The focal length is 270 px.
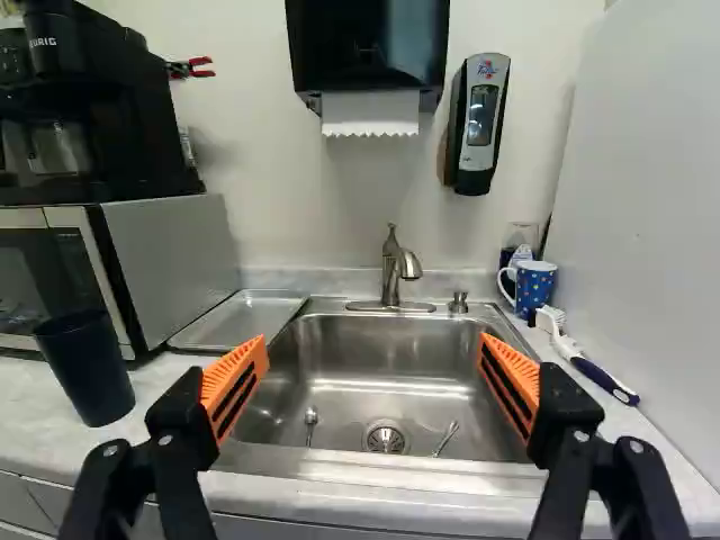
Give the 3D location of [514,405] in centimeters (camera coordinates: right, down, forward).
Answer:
(7.3, 6.3, 13.6)

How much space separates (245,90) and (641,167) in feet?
2.945

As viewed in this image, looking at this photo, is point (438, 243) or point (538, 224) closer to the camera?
point (538, 224)

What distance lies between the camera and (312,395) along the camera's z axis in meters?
0.734

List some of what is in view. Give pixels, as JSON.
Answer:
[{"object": "faucet", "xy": [392, 271]}]

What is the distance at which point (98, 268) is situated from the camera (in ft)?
1.480

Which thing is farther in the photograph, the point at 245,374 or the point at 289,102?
the point at 289,102

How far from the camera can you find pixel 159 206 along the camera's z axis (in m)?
0.555

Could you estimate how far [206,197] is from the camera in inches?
27.38

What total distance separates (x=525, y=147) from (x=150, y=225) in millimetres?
903

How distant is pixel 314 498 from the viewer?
313mm

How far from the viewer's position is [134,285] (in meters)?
0.506

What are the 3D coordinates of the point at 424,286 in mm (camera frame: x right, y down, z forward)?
(171, 17, 843)

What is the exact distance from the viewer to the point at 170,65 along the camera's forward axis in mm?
603

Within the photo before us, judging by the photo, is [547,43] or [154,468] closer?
[154,468]

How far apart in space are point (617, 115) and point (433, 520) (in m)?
0.721

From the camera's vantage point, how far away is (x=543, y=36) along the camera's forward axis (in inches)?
24.26

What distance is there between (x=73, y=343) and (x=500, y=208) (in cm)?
92.8
